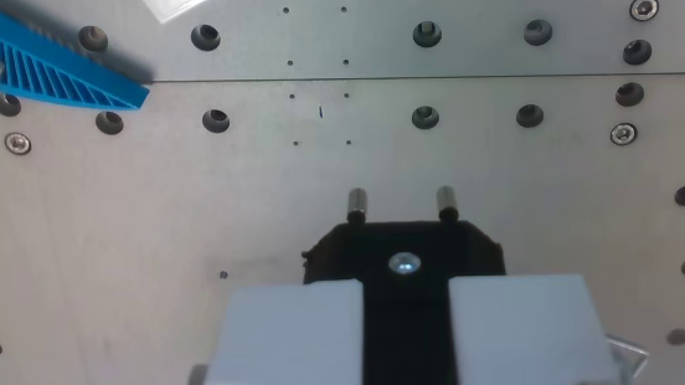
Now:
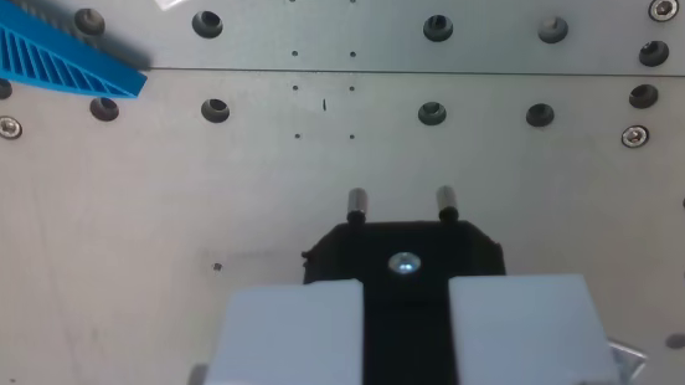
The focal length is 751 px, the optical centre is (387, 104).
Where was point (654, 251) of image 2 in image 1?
[649, 247]
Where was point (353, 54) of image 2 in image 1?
[346, 61]
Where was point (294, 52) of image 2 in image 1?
[290, 62]
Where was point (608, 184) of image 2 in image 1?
[600, 182]
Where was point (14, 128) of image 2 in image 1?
[23, 144]
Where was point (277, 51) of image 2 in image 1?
[273, 61]
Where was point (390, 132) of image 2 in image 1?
[385, 136]
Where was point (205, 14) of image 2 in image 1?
[203, 27]
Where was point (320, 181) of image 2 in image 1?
[320, 187]
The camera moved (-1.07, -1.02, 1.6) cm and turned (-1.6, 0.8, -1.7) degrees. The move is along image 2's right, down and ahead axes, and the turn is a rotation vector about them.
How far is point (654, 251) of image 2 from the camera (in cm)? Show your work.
Same point in image 1: (649, 247)
Lens distortion: small
With the camera's turn undone = (649, 247) rotated by (1.6, -0.8, 1.7) degrees = (632, 232)
Parallax in x = 632 - 654 = -22 px
Pixels from centre = 632 - 387 = 245 px
Depth = (focal length * move right - pixels from centre * move ahead) / parallax = (751 * (-1.07) - 245 * 1.6) / (-22) = (-803.57 - 392) / (-22) = -1195.57 / (-22) = 54.3 cm
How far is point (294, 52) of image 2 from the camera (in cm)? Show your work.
Same point in image 1: (290, 62)
Lens distortion: small
With the camera's turn undone = (290, 62) rotated by (1.6, -0.8, 1.7) degrees = (281, 38)
Parallax in y = 38 - 52 = -14 px
Pixels from centre = 38 - 104 = -66 px
Depth = (focal length * move down - pixels from centre * move ahead) / parallax = (751 * (-1.02) - (-66) * 1.6) / (-14) = (-766.02 - (-105.6)) / (-14) = -660.42 / (-14) = 47.2 cm
